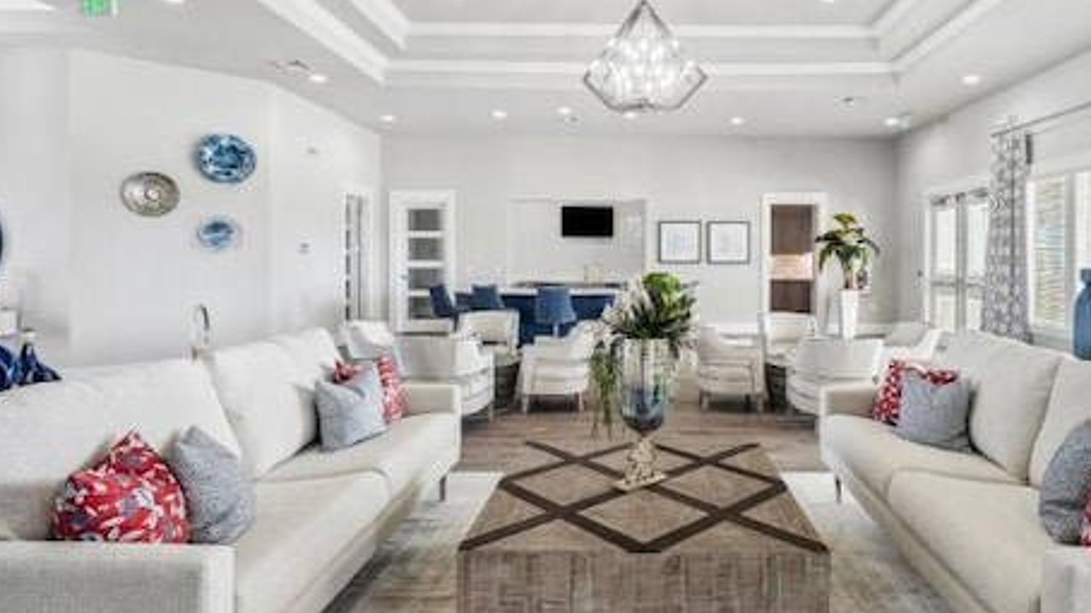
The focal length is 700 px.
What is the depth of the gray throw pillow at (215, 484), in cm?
220.5
